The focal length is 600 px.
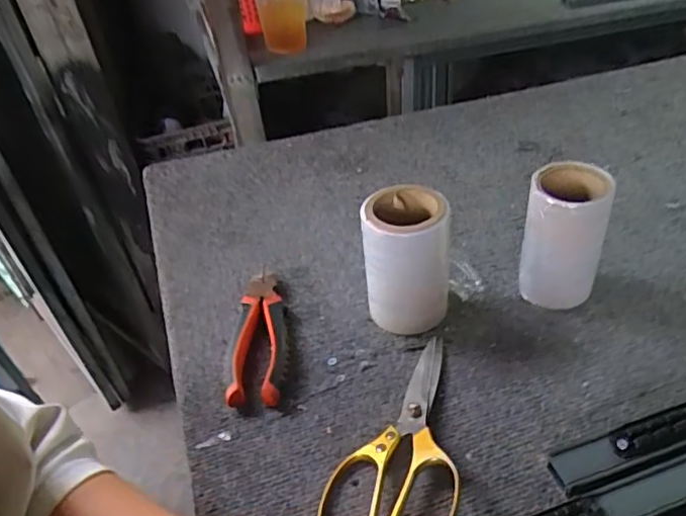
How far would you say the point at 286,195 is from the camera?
0.670 m

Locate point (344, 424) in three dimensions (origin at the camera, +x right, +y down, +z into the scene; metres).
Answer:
(0.001, 0.120, 0.421)

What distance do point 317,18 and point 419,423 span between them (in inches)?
45.75

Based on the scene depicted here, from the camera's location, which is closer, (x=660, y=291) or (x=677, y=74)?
(x=660, y=291)

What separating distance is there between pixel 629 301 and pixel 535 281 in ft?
0.269

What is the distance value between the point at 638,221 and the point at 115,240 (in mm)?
1302

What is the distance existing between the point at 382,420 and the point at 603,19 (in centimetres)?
126.7

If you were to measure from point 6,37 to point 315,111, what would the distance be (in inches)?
23.60

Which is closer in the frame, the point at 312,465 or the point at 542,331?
the point at 312,465

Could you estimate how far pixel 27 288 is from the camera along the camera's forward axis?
6.744 ft

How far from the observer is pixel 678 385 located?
0.411 m

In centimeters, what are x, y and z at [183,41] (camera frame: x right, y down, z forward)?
(-45.6, -61.8, 189.1)

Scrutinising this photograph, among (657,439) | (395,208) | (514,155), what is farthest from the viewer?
(514,155)

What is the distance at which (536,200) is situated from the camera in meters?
0.444

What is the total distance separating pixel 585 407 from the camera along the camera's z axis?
1.336 feet

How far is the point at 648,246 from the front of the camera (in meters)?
0.542

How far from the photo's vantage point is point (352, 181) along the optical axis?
0.682 metres

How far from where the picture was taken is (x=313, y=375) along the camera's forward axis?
0.459 m

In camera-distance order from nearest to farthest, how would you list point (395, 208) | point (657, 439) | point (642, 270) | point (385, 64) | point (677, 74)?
point (657, 439), point (395, 208), point (642, 270), point (677, 74), point (385, 64)

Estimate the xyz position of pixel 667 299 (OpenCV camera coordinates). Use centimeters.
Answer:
(27.5, 3.5, 48.4)

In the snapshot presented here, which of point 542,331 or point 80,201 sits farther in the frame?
point 80,201

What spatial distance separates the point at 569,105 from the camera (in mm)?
771

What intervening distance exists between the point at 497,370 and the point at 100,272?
1501mm
